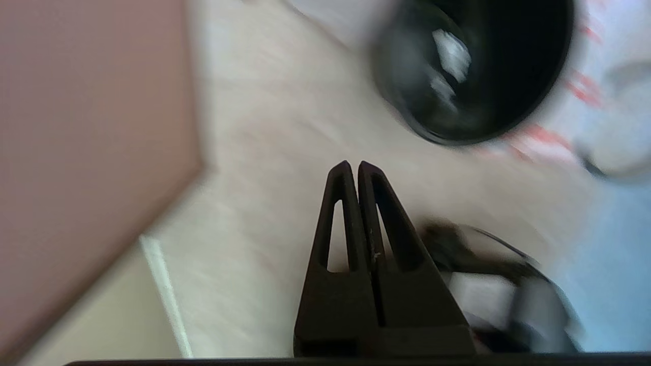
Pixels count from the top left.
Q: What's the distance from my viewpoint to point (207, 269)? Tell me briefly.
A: Point (207, 269) has a depth from the camera of 801 mm.
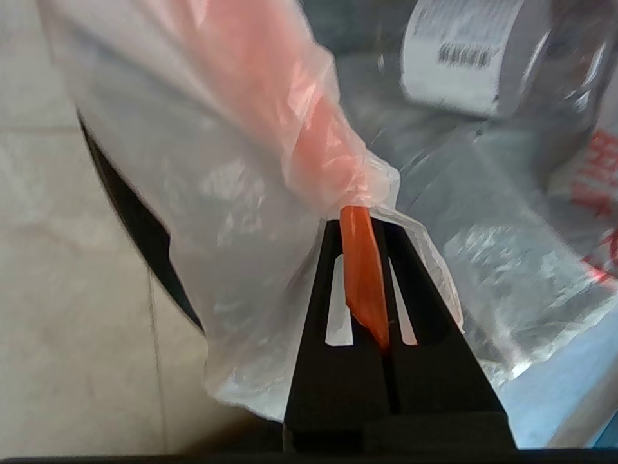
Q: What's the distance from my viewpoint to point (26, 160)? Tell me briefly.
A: Point (26, 160) has a depth from the camera of 338 mm.
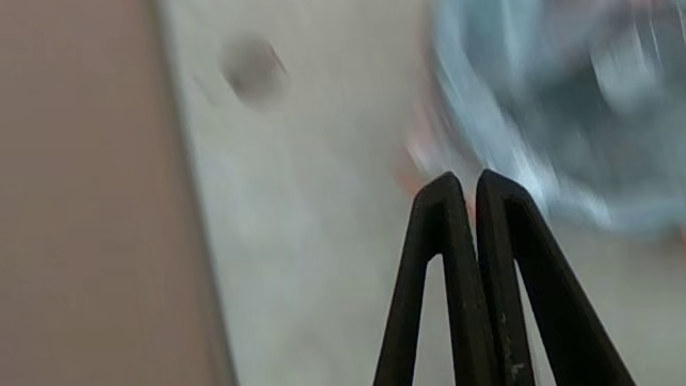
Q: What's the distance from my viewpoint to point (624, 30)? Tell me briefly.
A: Point (624, 30) has a depth from the camera of 525 mm.
